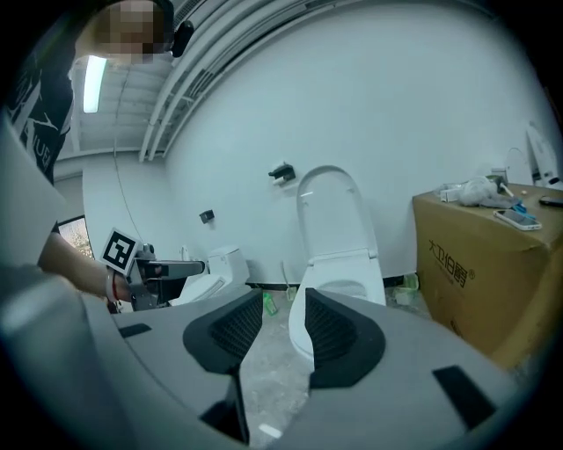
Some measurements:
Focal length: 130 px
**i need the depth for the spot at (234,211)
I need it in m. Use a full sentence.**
From the look of it, the spot at (234,211) is 1.338 m from the camera.

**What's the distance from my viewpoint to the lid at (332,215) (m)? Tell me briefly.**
The depth of the lid at (332,215) is 0.694 m.

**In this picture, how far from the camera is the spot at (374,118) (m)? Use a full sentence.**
The z-distance from the camera to the spot at (374,118) is 0.611 m.

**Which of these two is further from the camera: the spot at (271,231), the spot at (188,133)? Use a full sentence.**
Between the spot at (188,133) and the spot at (271,231), the one that lies farther from the camera is the spot at (188,133).

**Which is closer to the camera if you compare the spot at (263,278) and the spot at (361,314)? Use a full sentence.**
When the spot at (263,278) and the spot at (361,314) are compared by distance to the camera, the closer is the spot at (361,314).

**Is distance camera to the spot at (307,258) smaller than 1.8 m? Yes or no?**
Yes

